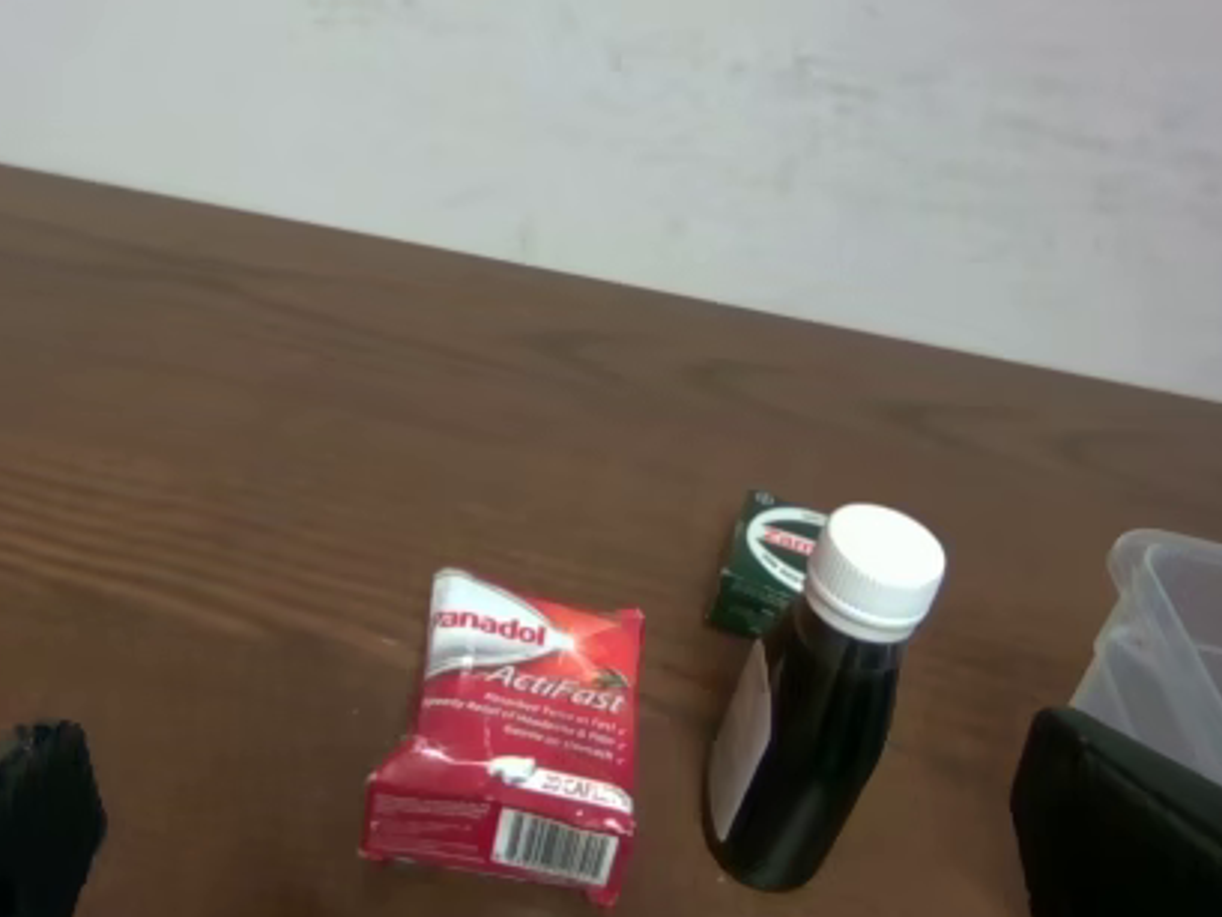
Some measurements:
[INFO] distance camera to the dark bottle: 24.0cm.
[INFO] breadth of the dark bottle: 4.0cm.
